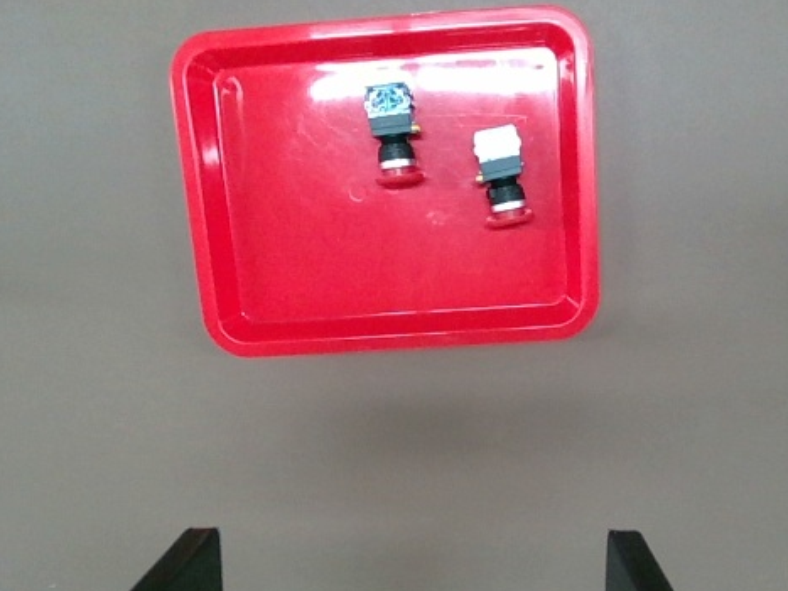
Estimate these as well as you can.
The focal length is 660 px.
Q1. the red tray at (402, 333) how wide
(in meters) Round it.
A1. 0.33 meters

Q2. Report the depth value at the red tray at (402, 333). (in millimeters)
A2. 550 millimeters

